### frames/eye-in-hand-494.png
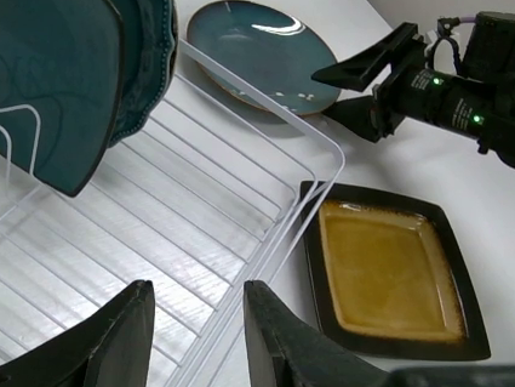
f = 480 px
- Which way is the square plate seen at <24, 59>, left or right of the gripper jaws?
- Left.
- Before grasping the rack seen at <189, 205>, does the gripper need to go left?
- Yes.
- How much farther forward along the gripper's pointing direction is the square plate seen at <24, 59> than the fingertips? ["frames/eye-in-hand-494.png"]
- About 24.4 centimetres.
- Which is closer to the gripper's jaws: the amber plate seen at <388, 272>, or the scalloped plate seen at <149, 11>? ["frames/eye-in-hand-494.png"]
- The scalloped plate.
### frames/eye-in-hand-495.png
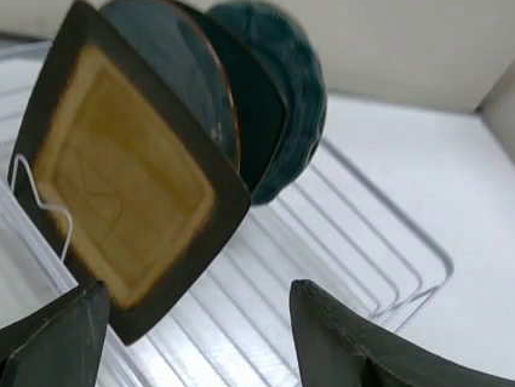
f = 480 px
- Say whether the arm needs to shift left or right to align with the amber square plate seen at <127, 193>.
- Left.
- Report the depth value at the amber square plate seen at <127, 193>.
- About 33.6 centimetres.
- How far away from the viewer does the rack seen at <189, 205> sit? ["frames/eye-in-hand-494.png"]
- About 48.2 centimetres.
